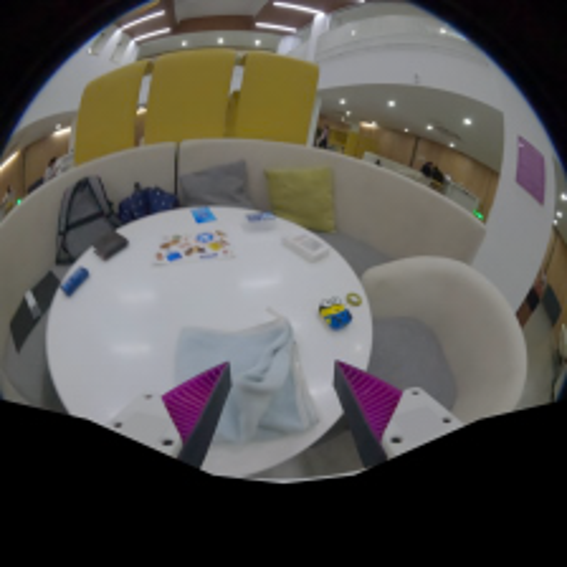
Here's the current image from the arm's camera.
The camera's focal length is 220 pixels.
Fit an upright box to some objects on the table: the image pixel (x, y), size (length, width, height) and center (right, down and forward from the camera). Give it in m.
- yellow and blue toy: [335, 315]; [0.058, 0.049, 0.030]; [0.098, 0.062, 0.422] m

